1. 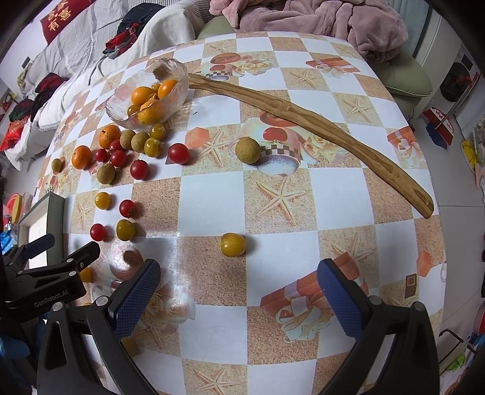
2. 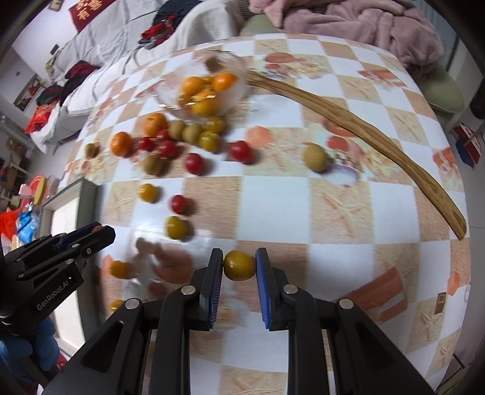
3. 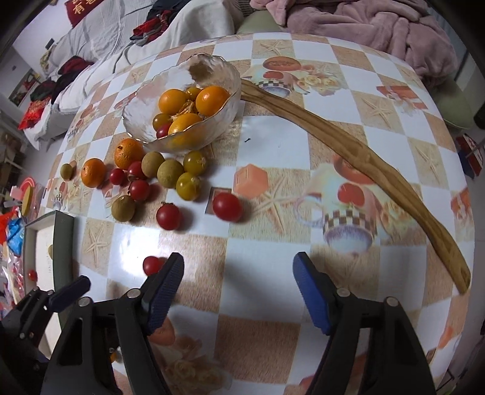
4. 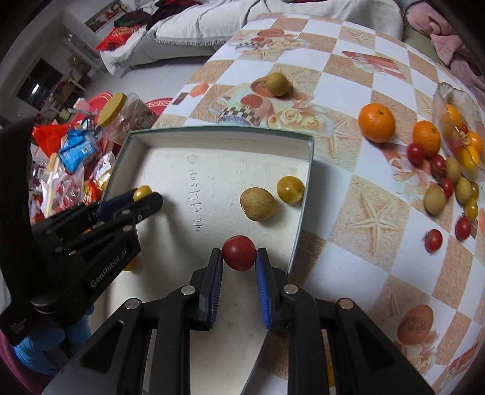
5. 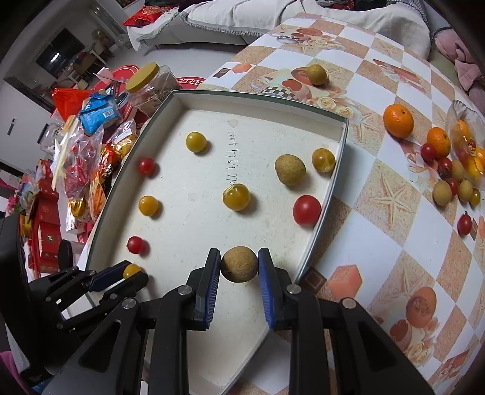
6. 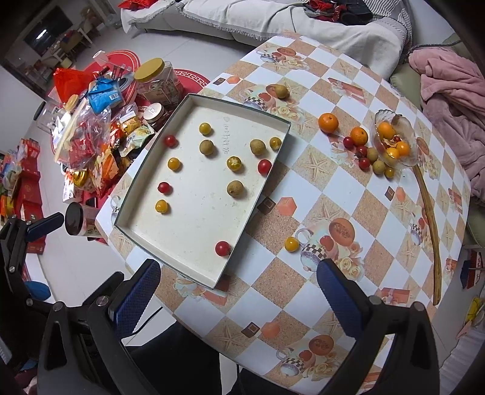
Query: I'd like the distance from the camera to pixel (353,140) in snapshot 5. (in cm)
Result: I'd say 15.6 centimetres.
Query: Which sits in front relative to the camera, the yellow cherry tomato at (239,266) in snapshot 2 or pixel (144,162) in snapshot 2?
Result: The yellow cherry tomato at (239,266) in snapshot 2, I think.
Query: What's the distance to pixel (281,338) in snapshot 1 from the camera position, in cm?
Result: Roughly 13.5 centimetres from the viewpoint.
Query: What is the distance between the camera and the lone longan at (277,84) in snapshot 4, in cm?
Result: I'd say 16.3 centimetres.
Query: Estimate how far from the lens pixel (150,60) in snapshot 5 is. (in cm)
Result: It's about 154.9 centimetres away.
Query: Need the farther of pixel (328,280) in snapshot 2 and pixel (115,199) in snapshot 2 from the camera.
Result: Farther: pixel (115,199) in snapshot 2
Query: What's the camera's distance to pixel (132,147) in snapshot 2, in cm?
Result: 24.2 centimetres, roughly.
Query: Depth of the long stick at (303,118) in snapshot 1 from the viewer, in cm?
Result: Estimated at 18.5 centimetres.
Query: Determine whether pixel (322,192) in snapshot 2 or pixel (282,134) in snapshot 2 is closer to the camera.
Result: Pixel (322,192) in snapshot 2 is closer to the camera.
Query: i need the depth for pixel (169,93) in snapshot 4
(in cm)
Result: About 115.2 centimetres.
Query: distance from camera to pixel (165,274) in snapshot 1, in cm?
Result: About 16.4 centimetres.
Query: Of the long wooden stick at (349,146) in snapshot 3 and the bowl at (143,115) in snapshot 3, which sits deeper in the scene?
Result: The bowl.
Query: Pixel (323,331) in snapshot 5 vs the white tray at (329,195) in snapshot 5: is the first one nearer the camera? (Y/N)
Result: Y
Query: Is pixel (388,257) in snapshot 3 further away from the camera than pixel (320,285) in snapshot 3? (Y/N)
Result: Y
